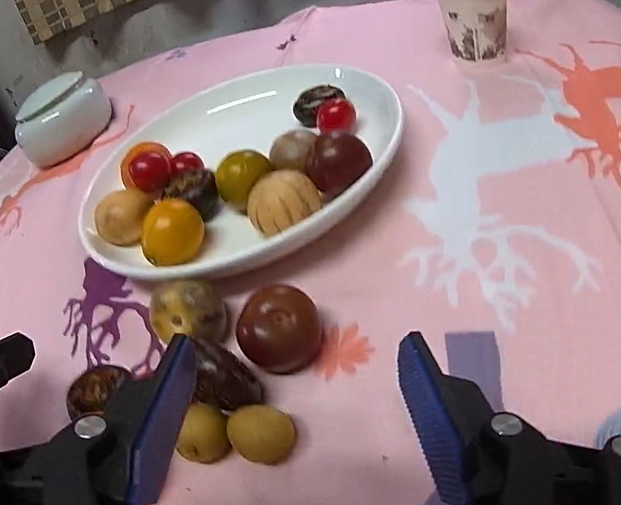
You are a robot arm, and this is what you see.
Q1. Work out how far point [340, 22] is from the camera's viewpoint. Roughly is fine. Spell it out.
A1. fifty centimetres

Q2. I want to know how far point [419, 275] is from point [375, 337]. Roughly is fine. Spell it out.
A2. four centimetres

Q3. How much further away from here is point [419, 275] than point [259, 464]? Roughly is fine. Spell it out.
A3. five centimetres

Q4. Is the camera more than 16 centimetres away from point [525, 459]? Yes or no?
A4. no

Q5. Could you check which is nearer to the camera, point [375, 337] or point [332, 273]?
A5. point [375, 337]

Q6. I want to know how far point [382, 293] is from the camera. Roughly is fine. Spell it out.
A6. twenty-two centimetres

